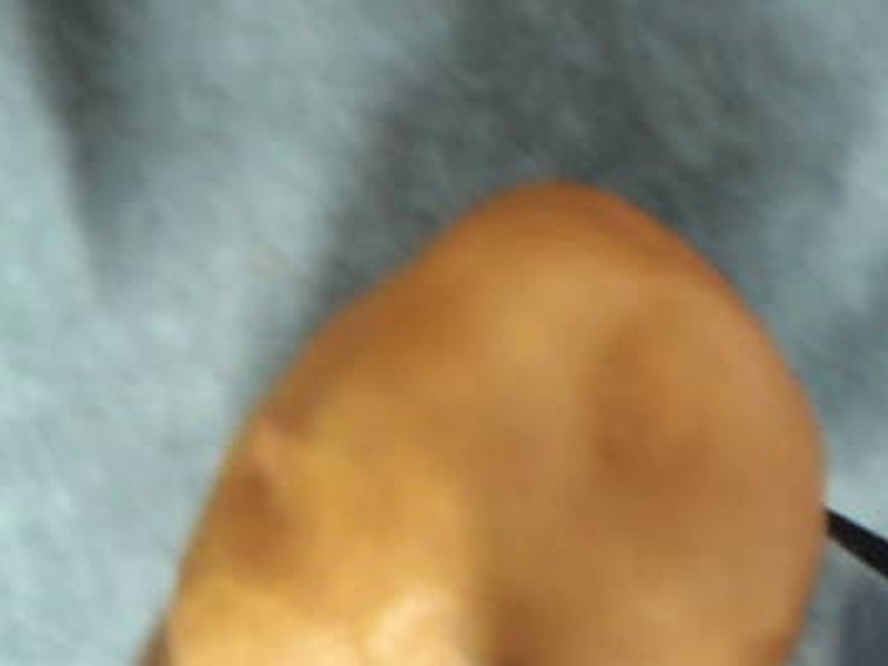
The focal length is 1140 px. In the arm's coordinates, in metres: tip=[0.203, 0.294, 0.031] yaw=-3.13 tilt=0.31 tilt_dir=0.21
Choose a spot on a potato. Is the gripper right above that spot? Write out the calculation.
Potato: pixel (494, 550)
Going straight down, the gripper lands at: (373, 500)
Gap right in the image ≈ 0.020 m
Gap up in the image ≈ 0.021 m (measured in the arm's xy plane; from this camera angle, the point appears below the landing spot)
Image right, in the arm's axes = (cos(yaw), sin(yaw)) = (cos(-3.13), sin(-3.13)) = (-1.000, -0.012)
Image up, in the arm's axes = (-sin(yaw), cos(yaw)) = (0.012, -1.000)
Move = gap right * image right + gap up * image up = 0.020 * (-1.000, -0.012) + 0.021 * (0.012, -1.000) = (-0.020, -0.021) m
New position = tip + move = (0.203, 0.294) + (-0.020, -0.021) = (0.183, 0.273) m
Length of the move = sqrt((-0.020)^2 + (-0.021)^2) = 0.029 m
Lined up (within 0.02 m)? 0.029 >= 0.02, so no
